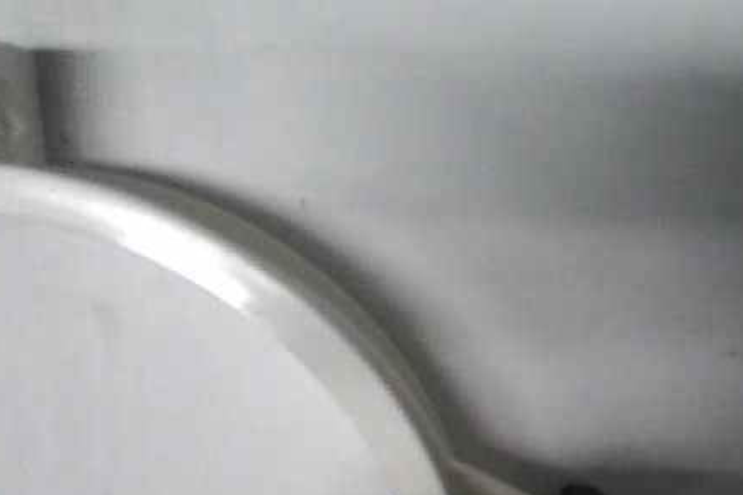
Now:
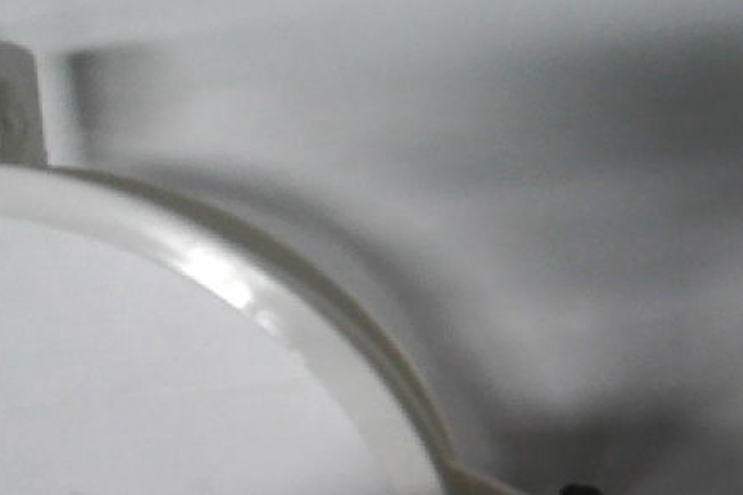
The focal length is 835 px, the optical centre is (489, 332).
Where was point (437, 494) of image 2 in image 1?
moved
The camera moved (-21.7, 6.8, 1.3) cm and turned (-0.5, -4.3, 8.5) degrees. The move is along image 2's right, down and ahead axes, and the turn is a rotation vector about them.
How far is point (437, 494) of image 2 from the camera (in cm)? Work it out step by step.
Same point in image 1: it moved, so can't triangulate
Depth ≈ 10.1 cm
